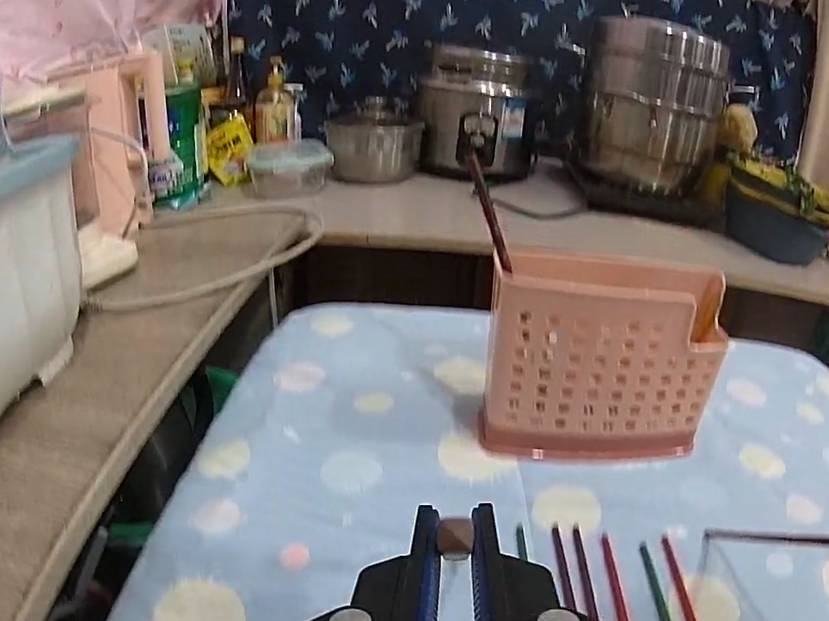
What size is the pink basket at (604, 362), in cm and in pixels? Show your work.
Physical span ≈ 15.9 cm
Opposite edges: (596, 458), (616, 258)
Apparent span = √((616 - 596)² + (458 - 258)²) = 201 px
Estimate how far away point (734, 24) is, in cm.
94.1
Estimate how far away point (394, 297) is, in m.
0.88
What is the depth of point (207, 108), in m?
0.87
